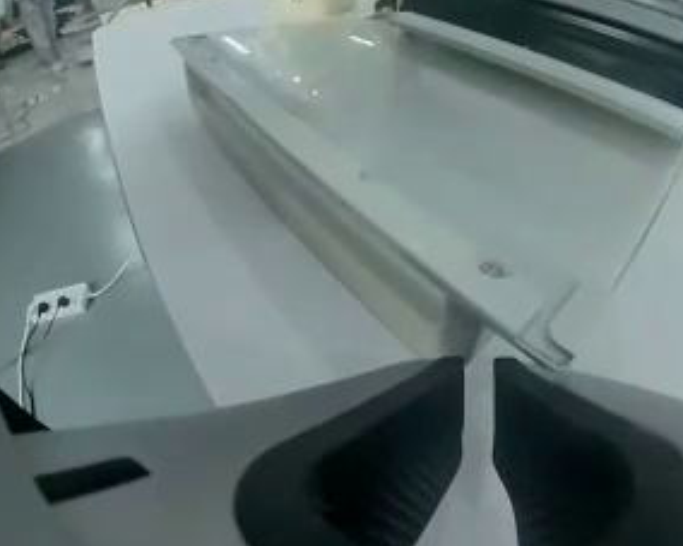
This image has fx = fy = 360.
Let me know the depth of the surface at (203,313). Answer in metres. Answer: approx. 0.174 meters
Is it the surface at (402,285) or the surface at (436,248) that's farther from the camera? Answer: the surface at (402,285)
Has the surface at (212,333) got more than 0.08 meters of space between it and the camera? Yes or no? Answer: yes
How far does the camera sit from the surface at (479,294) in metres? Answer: approx. 0.098 meters
